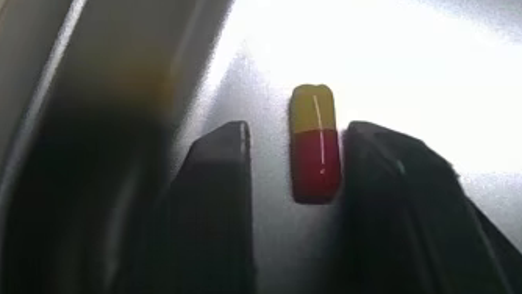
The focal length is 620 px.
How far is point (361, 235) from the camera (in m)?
0.098
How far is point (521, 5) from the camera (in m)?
0.117
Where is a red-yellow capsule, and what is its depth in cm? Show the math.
Location: (316, 168)
Endpoints: (313, 84), (316, 202)
Apparent span = sqrt((316 - 313)**2 + (202 - 84)**2) = 118 px
Physical span ~ 2.0 cm
Depth = focal length * physical span / apparent span = 620 * 2.0 / 118 = 10.5 cm
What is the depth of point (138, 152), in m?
0.103
